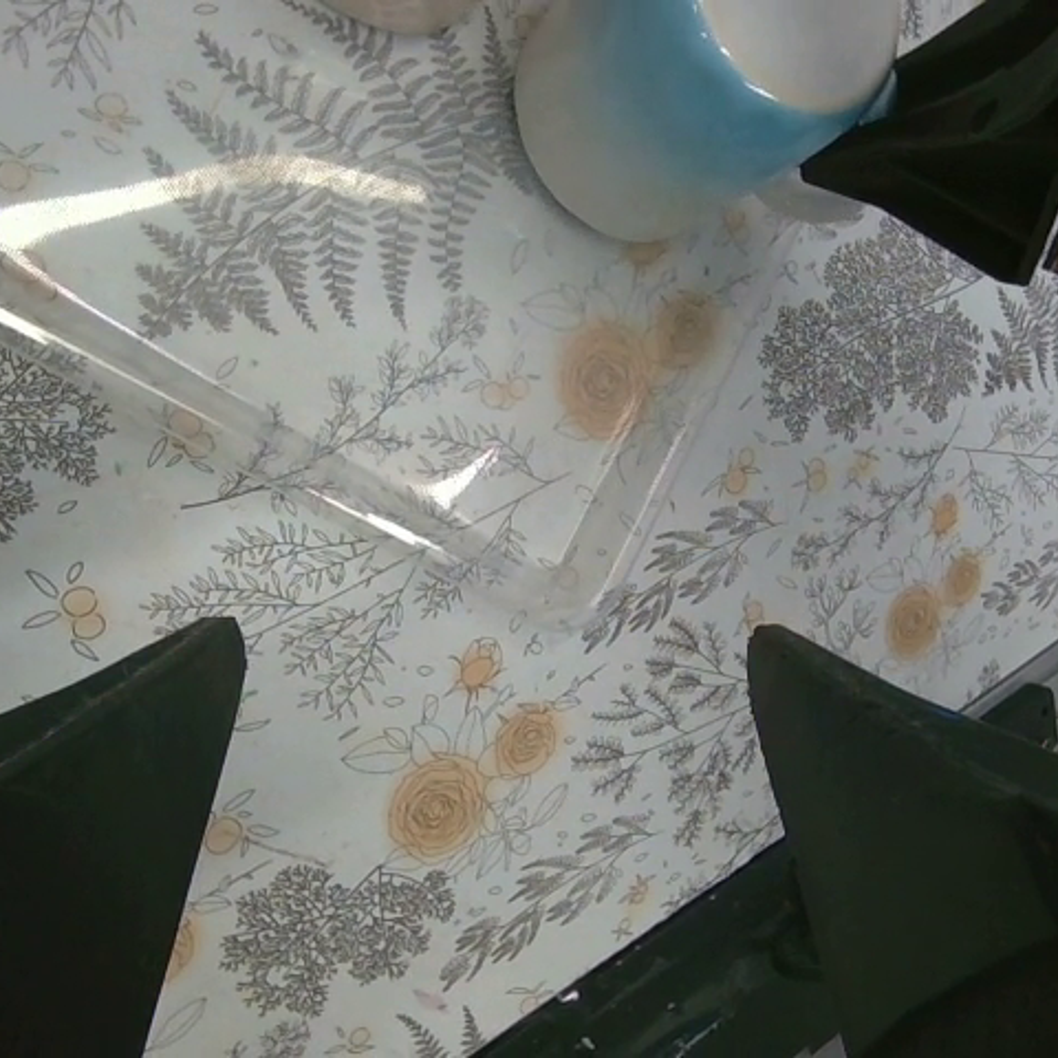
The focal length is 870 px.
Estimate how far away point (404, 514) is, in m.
0.299
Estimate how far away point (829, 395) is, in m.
0.383
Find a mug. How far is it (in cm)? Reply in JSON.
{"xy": [662, 109], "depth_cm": 23.9}
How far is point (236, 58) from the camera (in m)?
0.254
